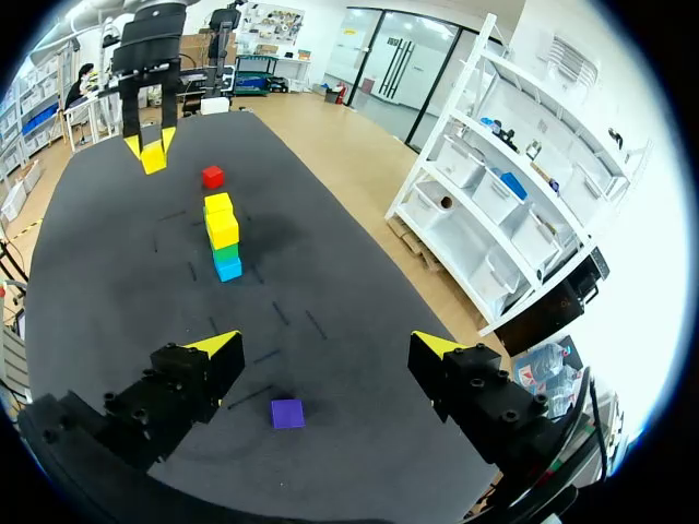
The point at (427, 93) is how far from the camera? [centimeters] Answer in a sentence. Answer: The image puts the point at (427, 93) at a depth of 236 centimetres.
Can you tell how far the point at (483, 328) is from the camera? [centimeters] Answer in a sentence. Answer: The camera is separated from the point at (483, 328) by 132 centimetres.
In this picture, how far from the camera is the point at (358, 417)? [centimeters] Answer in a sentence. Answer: The z-distance from the camera to the point at (358, 417) is 22 centimetres.
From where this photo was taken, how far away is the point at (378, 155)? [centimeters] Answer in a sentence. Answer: The scene depth at the point at (378, 155) is 244 centimetres.
